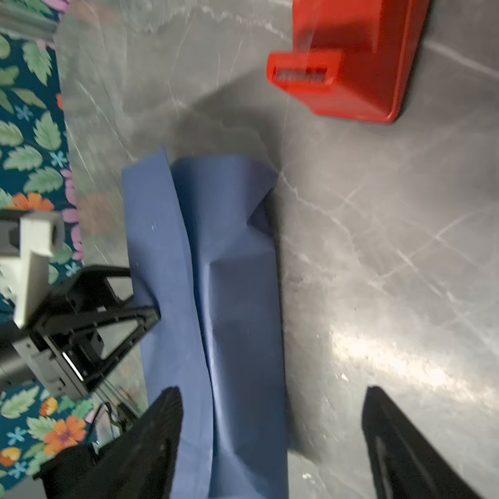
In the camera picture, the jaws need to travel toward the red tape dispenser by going up.
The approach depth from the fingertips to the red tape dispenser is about 77 mm.
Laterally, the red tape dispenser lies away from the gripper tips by 34 mm to the right.
